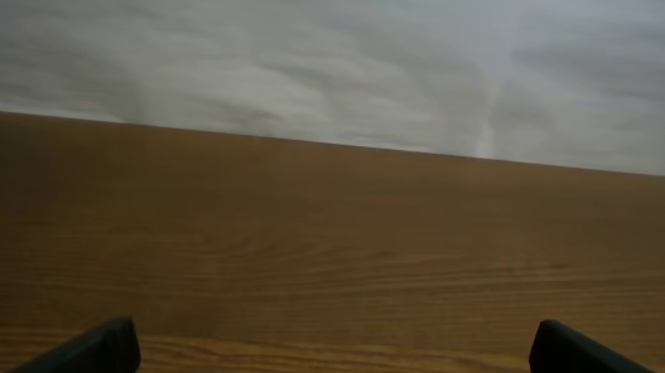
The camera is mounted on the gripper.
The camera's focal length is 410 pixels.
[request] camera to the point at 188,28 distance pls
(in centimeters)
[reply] 54.6
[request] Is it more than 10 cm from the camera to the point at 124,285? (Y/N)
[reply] Y
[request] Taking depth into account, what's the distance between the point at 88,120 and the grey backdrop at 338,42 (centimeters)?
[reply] 38.8
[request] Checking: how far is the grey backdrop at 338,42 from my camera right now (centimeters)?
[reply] 56.6
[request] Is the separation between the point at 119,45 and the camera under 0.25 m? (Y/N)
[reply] N
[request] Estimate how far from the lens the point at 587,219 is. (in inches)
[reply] 20.5
